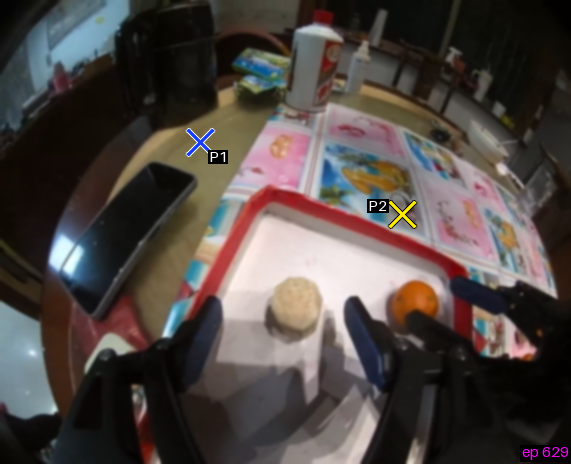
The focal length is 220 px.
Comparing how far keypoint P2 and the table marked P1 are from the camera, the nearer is keypoint P2.
